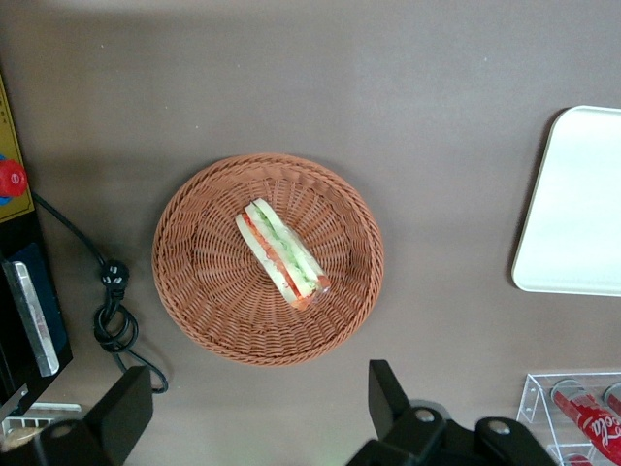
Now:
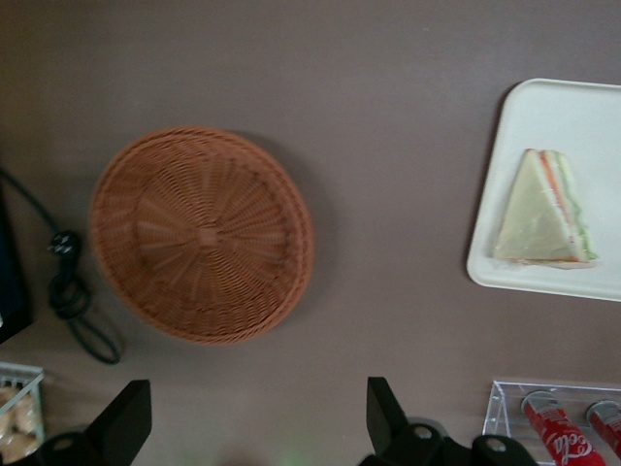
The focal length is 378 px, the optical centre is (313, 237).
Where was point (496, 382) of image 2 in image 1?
[530, 376]
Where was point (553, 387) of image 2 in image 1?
[577, 375]
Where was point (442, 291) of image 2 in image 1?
[488, 298]
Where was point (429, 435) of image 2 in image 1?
on the gripper
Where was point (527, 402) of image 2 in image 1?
[556, 391]
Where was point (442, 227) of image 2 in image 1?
[491, 240]
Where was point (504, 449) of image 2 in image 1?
on the gripper
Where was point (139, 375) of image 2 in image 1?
[186, 400]
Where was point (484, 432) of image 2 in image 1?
[518, 421]
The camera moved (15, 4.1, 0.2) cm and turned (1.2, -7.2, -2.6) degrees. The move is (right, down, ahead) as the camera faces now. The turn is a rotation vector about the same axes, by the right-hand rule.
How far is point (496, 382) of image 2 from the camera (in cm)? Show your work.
In image 1: (530, 376)
Lens distortion: small
Corrected for the turn = (530, 376) rotated by (-1.2, 7.2, 2.6) degrees = (593, 409)
Parallax in x = 593 - 496 = 97 px
Pixels from centre = 593 - 313 = 280 px
Depth = (focal length * move right - pixels from centre * move ahead) / parallax = (378 * 15 - 280 * 0.2) / 97 = (5670 - 56) / 97 = 5614 / 97 = 57.9 cm
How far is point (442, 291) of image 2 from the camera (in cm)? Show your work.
In image 1: (488, 298)
Lens distortion: small
Corrected for the turn = (488, 298) rotated by (-1.2, 7.2, 2.6) degrees = (547, 320)
Parallax in x = 547 - 442 = 105 px
Pixels from centre = 547 - 313 = 234 px
Depth = (focal length * move right - pixels from centre * move ahead) / parallax = (378 * 15 - 234 * 0.2) / 105 = (5670 - 46.8) / 105 = 5623.2 / 105 = 53.6 cm
